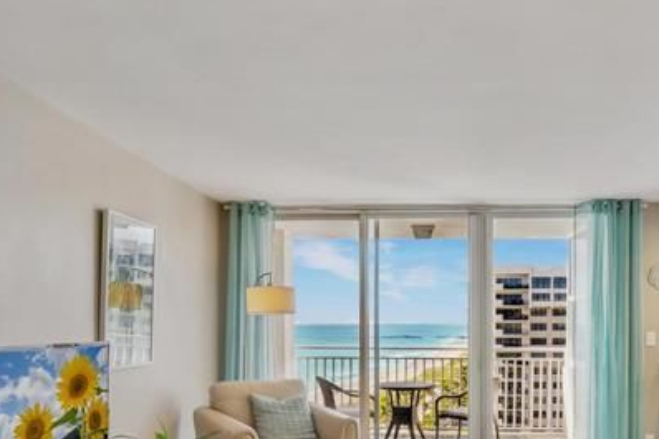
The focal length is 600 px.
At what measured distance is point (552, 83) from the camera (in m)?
2.59

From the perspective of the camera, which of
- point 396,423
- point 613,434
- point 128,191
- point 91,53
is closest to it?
point 91,53

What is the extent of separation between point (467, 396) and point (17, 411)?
13.0ft

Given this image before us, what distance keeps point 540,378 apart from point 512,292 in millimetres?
1066

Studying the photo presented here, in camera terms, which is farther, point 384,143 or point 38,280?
point 384,143

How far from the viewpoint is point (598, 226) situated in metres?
5.01

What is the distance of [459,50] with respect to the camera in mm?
2333

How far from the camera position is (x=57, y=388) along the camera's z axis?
247cm

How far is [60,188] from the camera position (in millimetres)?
3237

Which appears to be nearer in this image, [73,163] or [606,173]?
[73,163]

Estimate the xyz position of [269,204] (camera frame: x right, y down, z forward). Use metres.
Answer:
(-0.51, -0.10, 5.58)

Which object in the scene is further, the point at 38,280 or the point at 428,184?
the point at 428,184

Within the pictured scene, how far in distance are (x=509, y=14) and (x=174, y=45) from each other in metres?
1.23

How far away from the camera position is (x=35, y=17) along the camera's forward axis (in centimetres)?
229

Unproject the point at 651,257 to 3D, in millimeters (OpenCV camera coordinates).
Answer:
(2902, 338, 5082)

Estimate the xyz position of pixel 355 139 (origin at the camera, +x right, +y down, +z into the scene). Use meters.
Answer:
(0.17, -0.44, 3.53)

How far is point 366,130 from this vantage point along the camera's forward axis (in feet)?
11.0

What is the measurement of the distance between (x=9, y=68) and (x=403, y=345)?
14.3 feet

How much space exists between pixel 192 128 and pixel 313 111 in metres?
0.75

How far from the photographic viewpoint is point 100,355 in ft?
9.17

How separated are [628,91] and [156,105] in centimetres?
220

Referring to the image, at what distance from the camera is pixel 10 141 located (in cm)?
288

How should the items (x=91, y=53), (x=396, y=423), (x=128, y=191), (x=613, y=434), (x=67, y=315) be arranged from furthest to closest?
1. (x=396, y=423)
2. (x=613, y=434)
3. (x=128, y=191)
4. (x=67, y=315)
5. (x=91, y=53)
